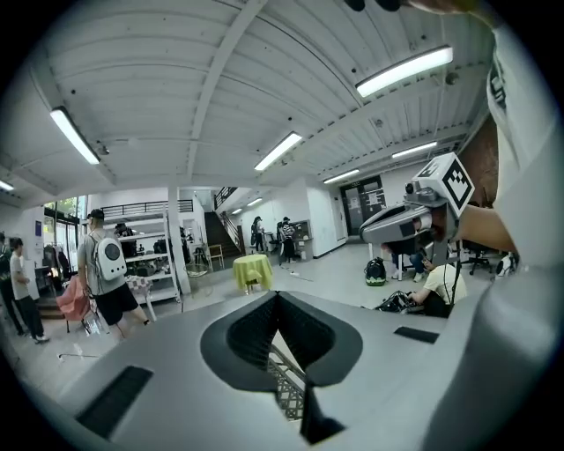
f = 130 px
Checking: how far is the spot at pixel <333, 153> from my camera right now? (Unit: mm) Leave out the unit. 3015
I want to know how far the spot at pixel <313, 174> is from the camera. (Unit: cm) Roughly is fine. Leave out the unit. 438
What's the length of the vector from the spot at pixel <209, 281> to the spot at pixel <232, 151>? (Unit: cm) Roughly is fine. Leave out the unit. 308
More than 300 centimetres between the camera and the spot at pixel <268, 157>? no
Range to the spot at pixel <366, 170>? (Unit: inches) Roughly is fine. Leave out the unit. 149
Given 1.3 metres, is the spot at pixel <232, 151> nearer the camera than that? no
